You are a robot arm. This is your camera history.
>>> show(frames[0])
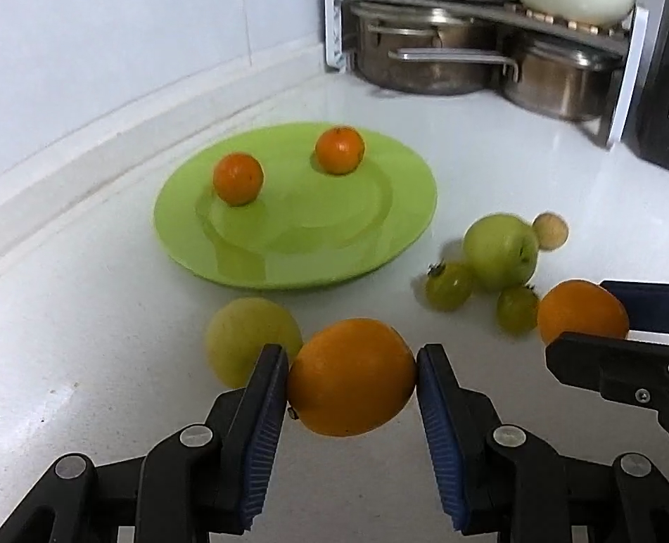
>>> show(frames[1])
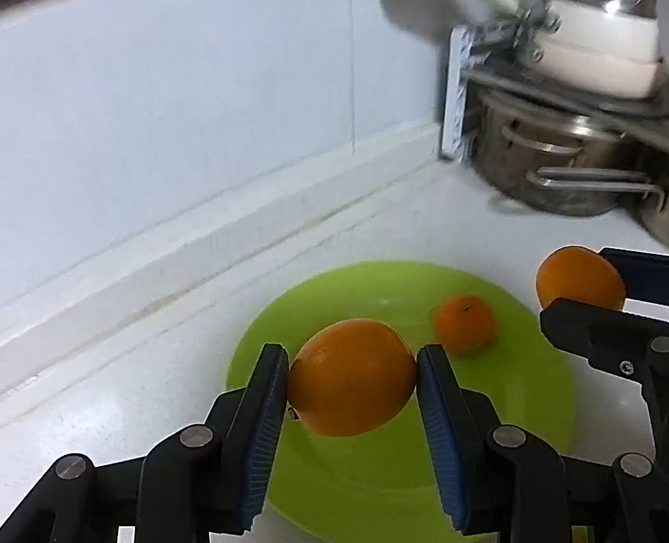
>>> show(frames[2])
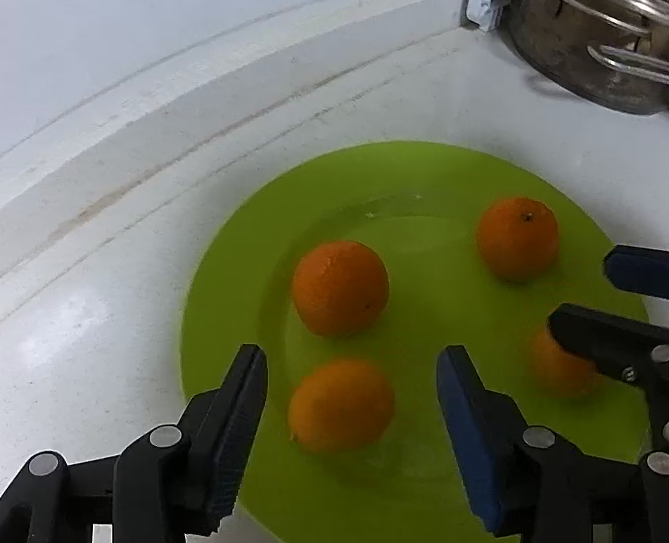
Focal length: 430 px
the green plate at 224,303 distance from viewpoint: 187 millimetres
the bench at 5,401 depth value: 173 millimetres
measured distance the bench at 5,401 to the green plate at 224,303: 138 millimetres
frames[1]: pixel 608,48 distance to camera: 302 millimetres
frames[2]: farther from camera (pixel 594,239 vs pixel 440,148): pixel 440,148
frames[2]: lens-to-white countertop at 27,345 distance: 192 millimetres
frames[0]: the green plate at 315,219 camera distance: 322 millimetres
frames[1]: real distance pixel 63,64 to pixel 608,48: 442 millimetres
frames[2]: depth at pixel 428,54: 333 millimetres
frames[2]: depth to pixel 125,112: 219 millimetres
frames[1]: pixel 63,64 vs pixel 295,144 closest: pixel 63,64
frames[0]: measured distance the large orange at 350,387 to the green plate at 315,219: 224 millimetres
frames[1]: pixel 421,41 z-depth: 408 millimetres
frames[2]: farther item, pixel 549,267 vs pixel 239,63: pixel 239,63
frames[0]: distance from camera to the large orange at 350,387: 109 millimetres
